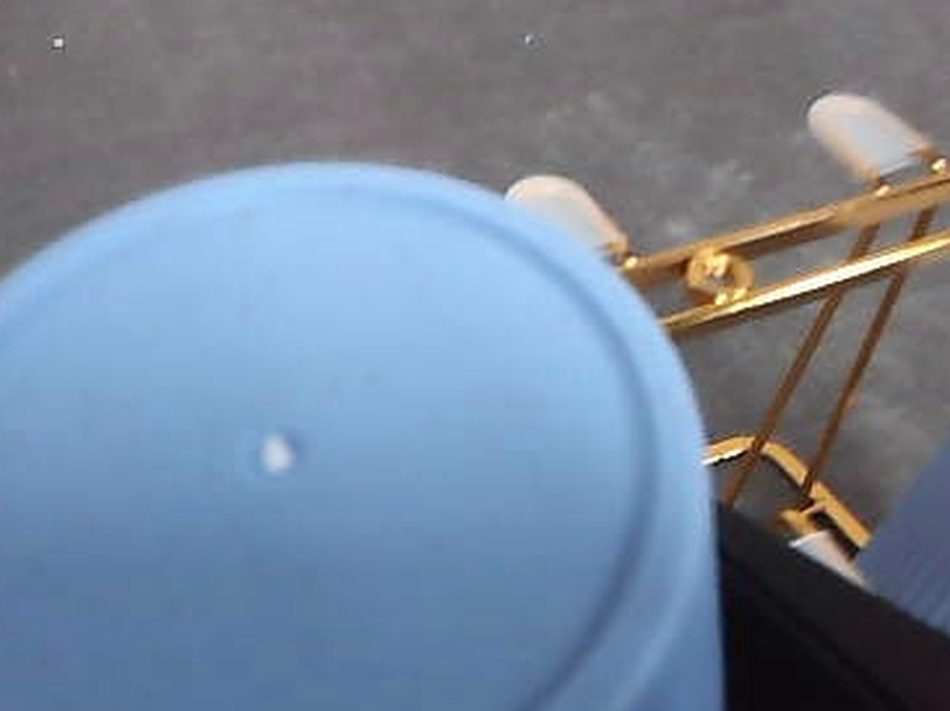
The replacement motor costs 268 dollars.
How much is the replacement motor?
268 dollars
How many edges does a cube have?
12 edges
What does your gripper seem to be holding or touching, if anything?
Apparently a round blue cup-like object
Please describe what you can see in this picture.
A round, light blue object with a raised rim and a small pale dot near its middle fills the foreground, with a gold metal frame with whitish tips behind it on a dark grey surface.
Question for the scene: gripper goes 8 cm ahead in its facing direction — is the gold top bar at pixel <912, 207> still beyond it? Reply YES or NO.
YES.
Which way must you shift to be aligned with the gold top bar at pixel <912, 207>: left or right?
Right.
